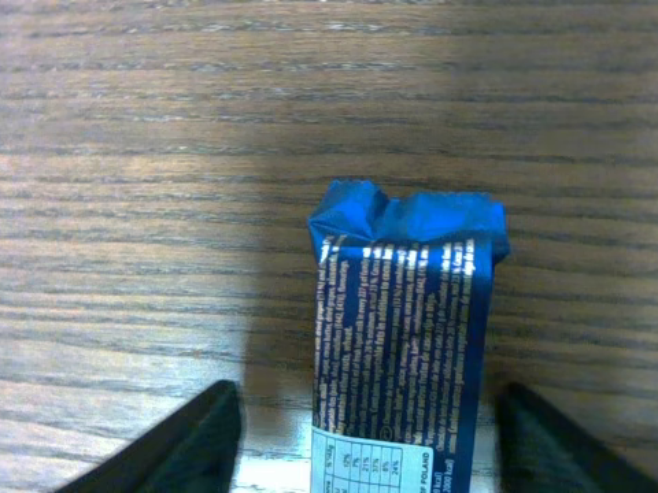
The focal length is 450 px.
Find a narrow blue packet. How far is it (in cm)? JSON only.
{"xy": [410, 252], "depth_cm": 8.1}
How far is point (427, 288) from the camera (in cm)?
8.0
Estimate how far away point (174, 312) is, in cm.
10.3
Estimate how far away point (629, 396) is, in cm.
9.6
